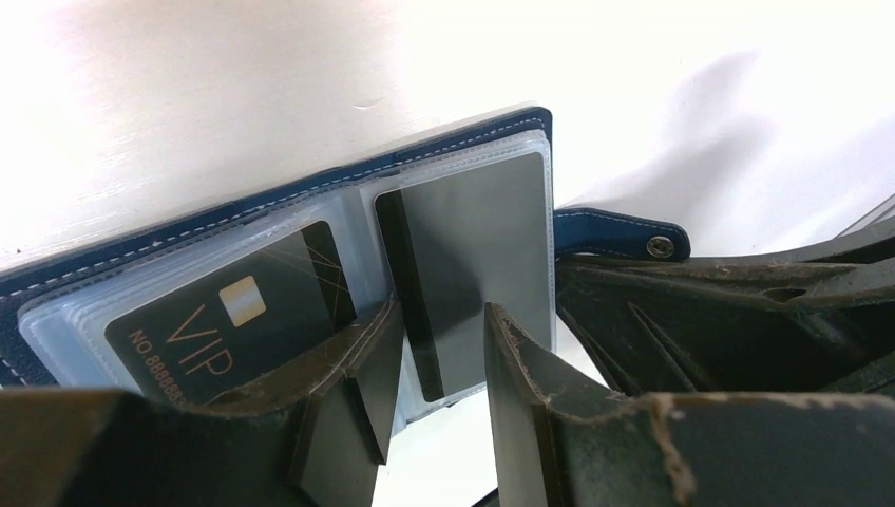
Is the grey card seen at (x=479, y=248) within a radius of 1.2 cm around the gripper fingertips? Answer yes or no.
No
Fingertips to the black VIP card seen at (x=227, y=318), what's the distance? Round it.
6 cm
